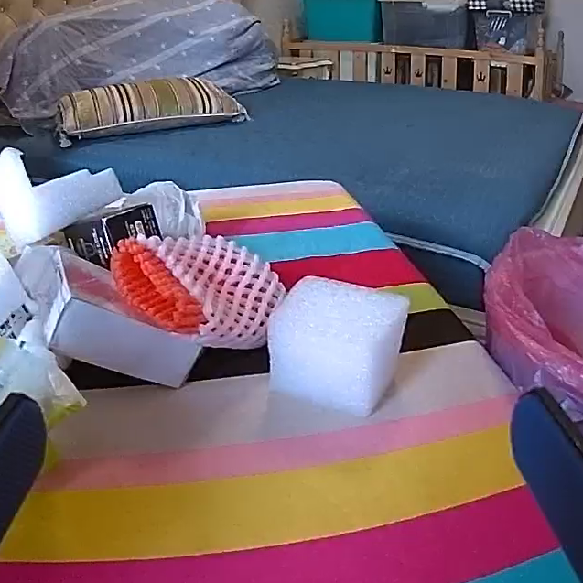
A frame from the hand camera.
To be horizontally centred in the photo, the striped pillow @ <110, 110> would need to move right.
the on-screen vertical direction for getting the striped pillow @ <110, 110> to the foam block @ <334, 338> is down
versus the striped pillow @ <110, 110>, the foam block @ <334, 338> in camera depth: closer
